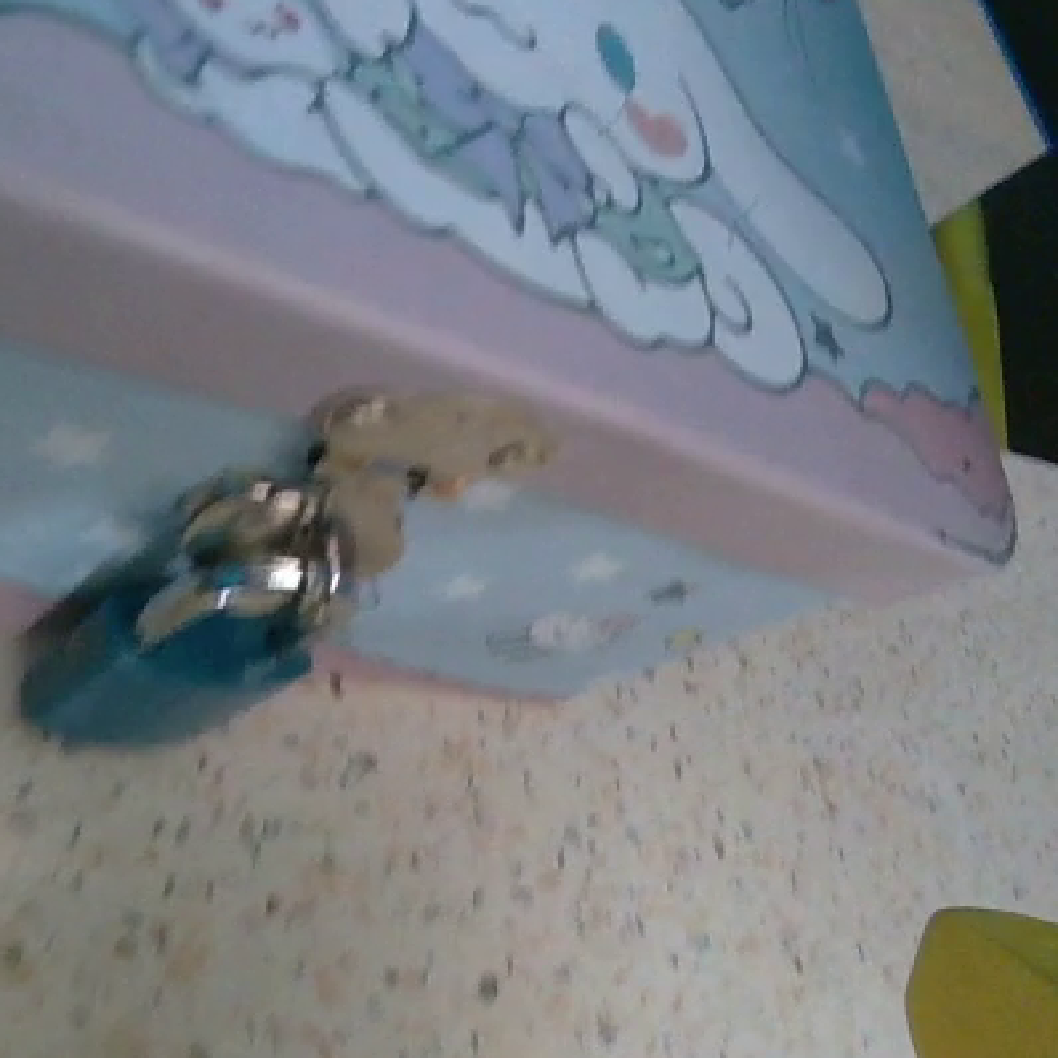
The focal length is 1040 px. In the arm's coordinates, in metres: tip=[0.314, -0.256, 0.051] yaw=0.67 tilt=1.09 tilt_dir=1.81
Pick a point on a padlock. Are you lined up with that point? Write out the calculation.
Padlock: pixel (171, 657)
Going straight down, the gripper lands at: (189, 991)
Error right in the image ≈ -0.020 m
Error up in the image ≈ 0.028 m
Image right, in the arm's axes = (cos(yaw), sin(yaw)) = (cos(0.67), sin(0.67)) = (0.784, 0.621)
Image up, in the arm's axes = (-sin(yaw), cos(yaw)) = (-0.621, 0.784)
Move = error right × image right + error up × image up = -0.020 × (0.784, 0.621) + 0.028 × (-0.621, 0.784) = (-0.033, 0.010) m
New position = tip + move = (0.314, -0.256) + (-0.033, 0.010) = (0.281, -0.246) m
Length of the move = √((-0.033)² + 0.010²) = 0.034 m
Lined up (within 0.02 m)? 0.034 ≥ 0.02, so no
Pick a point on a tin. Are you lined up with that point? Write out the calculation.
Tin: pixel (62, 264)
Going straight down, the gripper lands at: (189, 991)
Error right in the image ≈ -0.048 m
Error up in the image ≈ 0.033 m
Image right, in the arm's axes = (cos(yaw), sin(yaw)) = (cos(0.67), sin(0.67)) = (0.784, 0.621)
Image up, in the arm's axes = (-sin(yaw), cos(yaw)) = (-0.621, 0.784)
Move = error right × image right + error up × image up = -0.048 × (0.784, 0.621) + 0.033 × (-0.621, 0.784) = (-0.058, -0.004) m
New position = tip + move = (0.314, -0.256) + (-0.058, -0.004) = (0.256, -0.260) m
Length of the move = √((-0.058)² + (-0.004)²) = 0.058 m
Lined up (within 0.02 m)? 0.058 ≥ 0.02, so no
